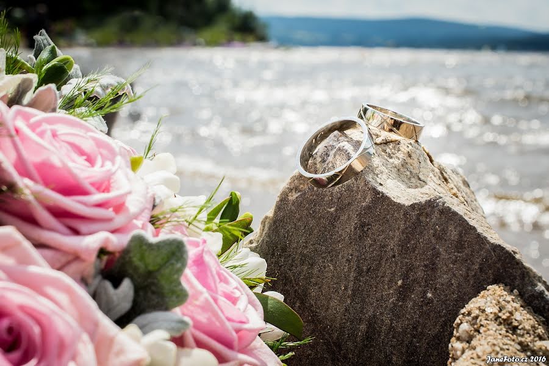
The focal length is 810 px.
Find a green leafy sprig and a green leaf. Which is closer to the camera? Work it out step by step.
Green leafy sprig: at (103, 104), depth: about 39.9 cm
Green leaf: at (152, 273), depth: about 31.3 cm
Comparison: 31.3 < 39.9
Closer to the camera: green leaf
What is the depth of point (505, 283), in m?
0.434
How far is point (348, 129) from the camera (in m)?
0.541
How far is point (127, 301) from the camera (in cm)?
30.9
